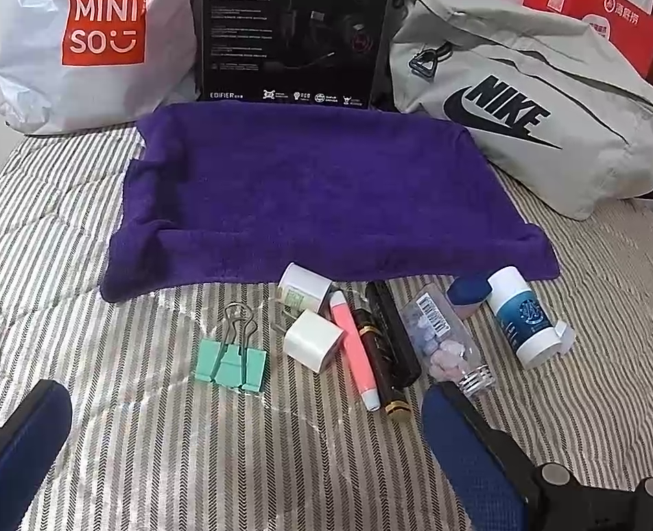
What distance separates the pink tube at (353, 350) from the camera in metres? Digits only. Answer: 0.263
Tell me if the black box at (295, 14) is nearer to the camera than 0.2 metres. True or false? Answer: False.
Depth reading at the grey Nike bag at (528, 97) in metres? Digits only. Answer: 0.400
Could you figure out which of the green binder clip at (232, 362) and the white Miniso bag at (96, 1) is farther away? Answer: white Miniso bag
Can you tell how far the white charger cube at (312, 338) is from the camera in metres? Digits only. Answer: 0.253
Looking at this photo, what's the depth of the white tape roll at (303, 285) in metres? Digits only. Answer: 0.278
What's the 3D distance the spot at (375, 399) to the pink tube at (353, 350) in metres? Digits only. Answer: 0.035
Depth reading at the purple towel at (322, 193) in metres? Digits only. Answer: 0.381
